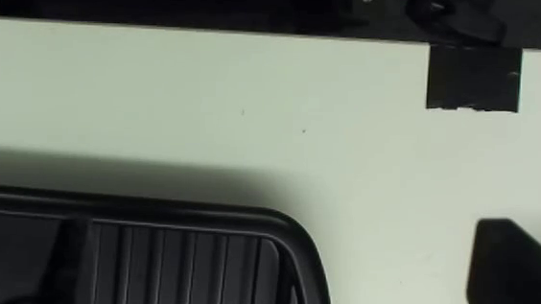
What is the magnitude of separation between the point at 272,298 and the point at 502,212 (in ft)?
0.443

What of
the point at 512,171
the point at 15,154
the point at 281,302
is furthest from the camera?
the point at 512,171

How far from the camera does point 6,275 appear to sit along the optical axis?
0.370m

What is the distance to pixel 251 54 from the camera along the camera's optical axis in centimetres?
38.2

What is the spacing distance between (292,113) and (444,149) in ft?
0.282

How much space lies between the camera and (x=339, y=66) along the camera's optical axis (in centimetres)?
39.1

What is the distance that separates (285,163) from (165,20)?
0.120 m

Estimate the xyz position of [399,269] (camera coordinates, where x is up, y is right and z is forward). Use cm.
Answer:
(-6.6, 7.0, 41.2)

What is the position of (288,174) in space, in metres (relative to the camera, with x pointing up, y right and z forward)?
(-0.012, 0.009, 0.393)

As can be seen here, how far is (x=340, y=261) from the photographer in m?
0.405

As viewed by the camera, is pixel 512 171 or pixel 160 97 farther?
pixel 512 171

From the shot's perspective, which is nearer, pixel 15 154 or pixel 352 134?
pixel 15 154

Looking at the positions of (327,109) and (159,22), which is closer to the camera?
(327,109)

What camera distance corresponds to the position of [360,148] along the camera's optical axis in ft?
1.309

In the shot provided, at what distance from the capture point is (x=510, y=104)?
41.1 centimetres

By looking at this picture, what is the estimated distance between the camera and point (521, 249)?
0.490ft

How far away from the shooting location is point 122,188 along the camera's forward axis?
1.238ft

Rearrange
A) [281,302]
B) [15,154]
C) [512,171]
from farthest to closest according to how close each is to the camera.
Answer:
[512,171] > [281,302] > [15,154]

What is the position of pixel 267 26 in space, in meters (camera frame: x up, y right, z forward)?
(0.074, -0.003, 0.421)

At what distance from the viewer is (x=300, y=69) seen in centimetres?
38.8

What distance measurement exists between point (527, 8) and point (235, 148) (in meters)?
0.947

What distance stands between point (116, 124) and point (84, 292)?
0.306ft

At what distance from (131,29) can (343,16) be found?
115 millimetres
